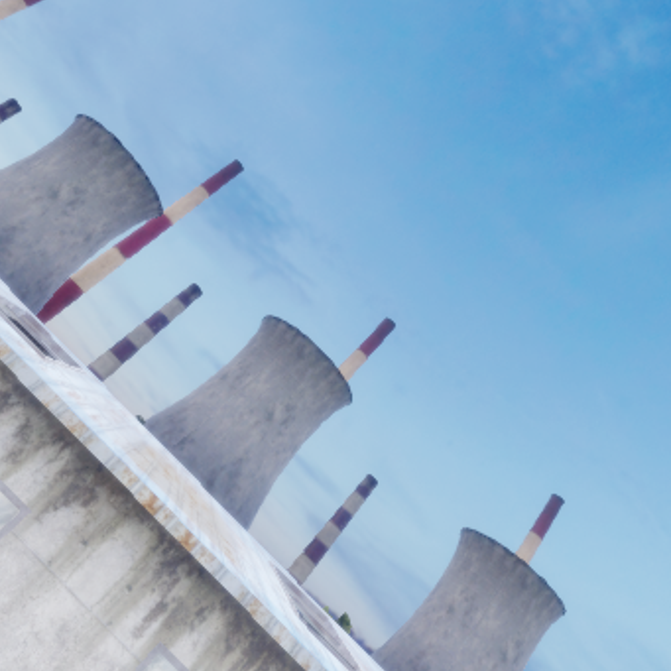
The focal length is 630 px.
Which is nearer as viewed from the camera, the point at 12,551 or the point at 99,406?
the point at 12,551

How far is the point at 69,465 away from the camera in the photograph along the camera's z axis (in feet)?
31.4

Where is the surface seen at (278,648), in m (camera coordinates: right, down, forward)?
(-0.69, 4.19, 9.91)

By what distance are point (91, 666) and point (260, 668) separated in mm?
2153

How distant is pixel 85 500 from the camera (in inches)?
376

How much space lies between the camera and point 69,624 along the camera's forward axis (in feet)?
30.5

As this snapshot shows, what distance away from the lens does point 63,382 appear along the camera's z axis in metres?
11.0

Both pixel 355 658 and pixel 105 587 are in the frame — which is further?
pixel 355 658

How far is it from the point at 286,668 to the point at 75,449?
13.8 feet

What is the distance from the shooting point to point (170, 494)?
1078cm

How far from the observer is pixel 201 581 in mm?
9774

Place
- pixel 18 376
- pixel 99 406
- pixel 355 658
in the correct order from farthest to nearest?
pixel 355 658 → pixel 99 406 → pixel 18 376

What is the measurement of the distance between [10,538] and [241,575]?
305 centimetres

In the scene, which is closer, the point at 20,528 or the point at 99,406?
the point at 20,528

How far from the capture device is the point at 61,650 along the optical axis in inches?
364

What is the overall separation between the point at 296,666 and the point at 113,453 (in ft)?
12.9

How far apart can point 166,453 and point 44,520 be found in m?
7.23

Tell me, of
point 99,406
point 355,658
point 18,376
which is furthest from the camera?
point 355,658

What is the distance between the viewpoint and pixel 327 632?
14605mm

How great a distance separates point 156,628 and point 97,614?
77cm

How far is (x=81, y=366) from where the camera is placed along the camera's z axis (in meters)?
16.5

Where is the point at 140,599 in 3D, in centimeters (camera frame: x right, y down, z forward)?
(-248, 333, 955)

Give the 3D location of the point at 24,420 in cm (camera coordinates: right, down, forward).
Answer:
(-414, 99, 950)
